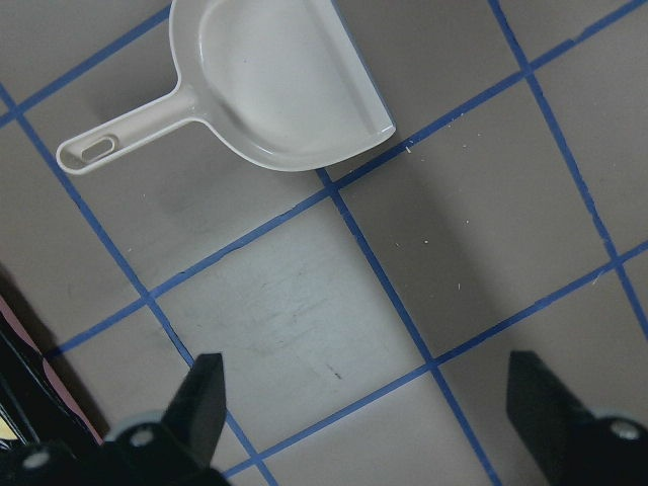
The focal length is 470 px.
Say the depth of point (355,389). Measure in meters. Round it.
0.56 meters
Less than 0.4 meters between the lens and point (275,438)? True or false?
false
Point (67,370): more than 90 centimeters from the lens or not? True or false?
false
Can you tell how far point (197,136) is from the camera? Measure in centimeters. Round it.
50 centimeters
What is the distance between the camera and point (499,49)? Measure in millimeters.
489 millimeters
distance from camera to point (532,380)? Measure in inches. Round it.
5 inches
